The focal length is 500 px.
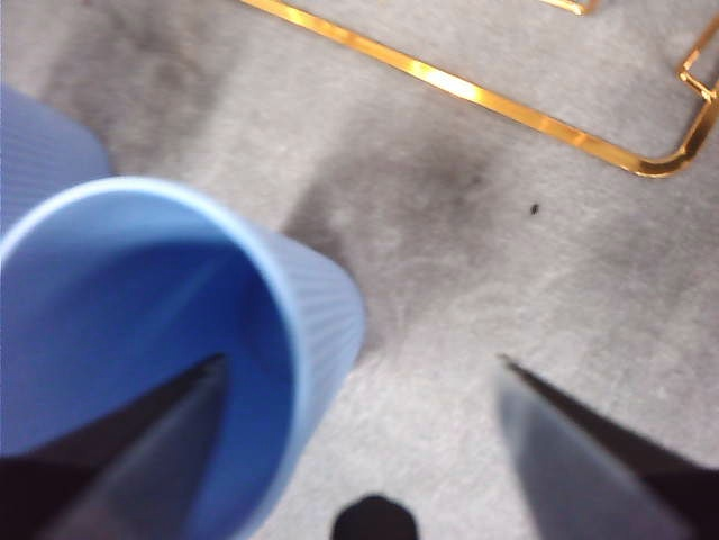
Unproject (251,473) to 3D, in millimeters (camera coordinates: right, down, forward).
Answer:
(-30, 52, 129)

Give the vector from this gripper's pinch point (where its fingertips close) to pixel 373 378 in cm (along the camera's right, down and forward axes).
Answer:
(0.2, 1.9, 7.1)

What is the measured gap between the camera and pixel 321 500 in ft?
0.69

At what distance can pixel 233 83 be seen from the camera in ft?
0.70

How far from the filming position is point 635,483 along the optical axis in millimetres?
79

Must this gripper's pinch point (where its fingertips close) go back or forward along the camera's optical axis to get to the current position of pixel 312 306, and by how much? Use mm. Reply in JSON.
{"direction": "back", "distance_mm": 19}

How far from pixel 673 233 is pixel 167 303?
0.572 feet

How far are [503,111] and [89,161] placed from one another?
17.0cm

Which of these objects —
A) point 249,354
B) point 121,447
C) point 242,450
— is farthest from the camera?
point 249,354

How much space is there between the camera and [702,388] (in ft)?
0.59

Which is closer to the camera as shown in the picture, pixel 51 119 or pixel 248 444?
pixel 248 444

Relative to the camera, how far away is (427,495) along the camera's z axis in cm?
20.1

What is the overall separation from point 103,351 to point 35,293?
0.03 meters

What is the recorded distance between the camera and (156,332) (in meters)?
0.15

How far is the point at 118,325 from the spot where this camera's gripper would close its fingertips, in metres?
0.07

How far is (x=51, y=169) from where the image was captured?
0.624ft

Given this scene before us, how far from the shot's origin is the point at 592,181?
18.6 centimetres

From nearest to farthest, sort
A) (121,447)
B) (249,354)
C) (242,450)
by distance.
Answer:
(121,447), (242,450), (249,354)

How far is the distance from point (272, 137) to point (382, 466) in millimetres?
142

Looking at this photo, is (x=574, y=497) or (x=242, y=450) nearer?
(x=574, y=497)

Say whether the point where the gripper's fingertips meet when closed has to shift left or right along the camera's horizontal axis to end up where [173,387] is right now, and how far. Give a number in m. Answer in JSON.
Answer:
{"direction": "left", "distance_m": 0.041}

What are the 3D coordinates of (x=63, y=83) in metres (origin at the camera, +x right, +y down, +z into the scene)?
(-0.140, -0.085, 0.233)

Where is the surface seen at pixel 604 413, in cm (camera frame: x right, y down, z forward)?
(8.7, 5.3, 18.6)

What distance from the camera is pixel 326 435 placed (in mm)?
209

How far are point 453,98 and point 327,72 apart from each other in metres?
0.05

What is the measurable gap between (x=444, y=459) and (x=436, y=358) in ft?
0.13
